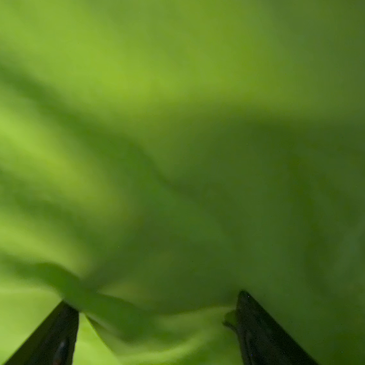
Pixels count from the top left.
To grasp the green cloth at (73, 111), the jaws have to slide left.
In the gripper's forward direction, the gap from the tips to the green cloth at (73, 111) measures 16mm.
